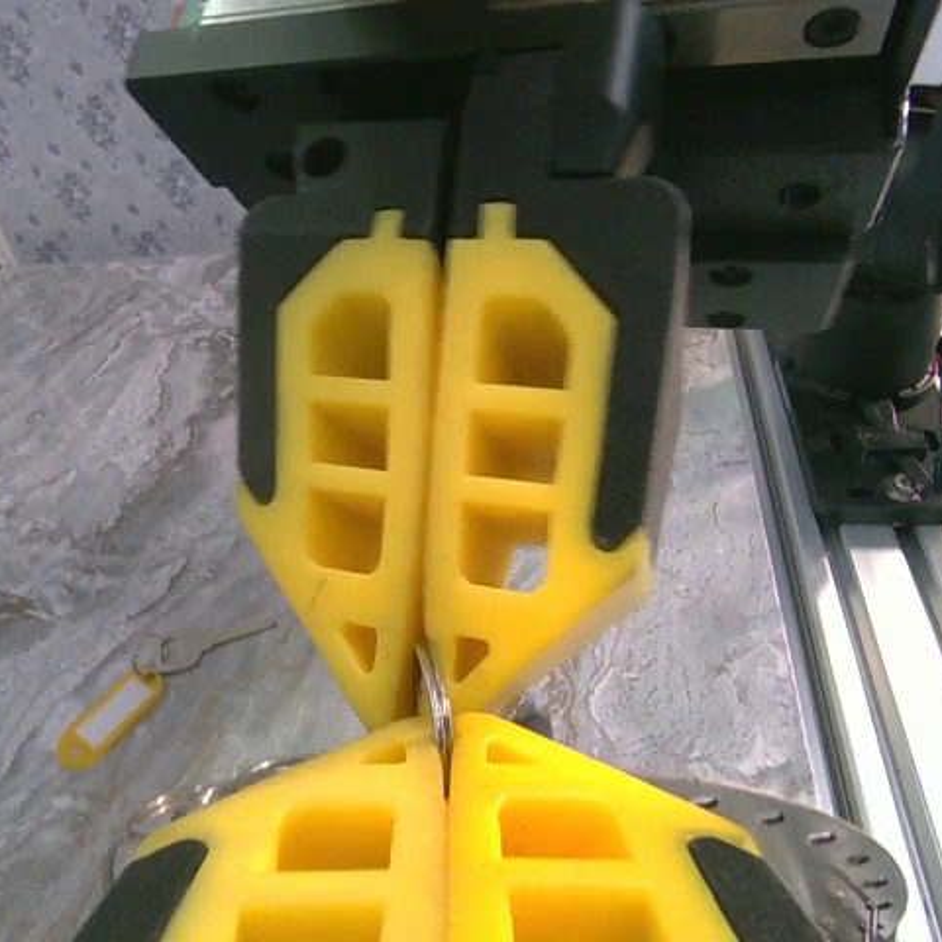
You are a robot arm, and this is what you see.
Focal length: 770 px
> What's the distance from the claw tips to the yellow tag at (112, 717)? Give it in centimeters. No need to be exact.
26 centimeters
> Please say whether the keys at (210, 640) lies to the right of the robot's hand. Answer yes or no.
No
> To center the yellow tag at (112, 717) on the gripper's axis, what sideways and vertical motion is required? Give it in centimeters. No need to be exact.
Left 13 centimeters / down 15 centimeters
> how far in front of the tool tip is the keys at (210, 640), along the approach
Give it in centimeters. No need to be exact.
20 centimeters
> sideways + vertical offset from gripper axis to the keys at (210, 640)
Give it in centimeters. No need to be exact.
Left 10 centimeters / down 14 centimeters
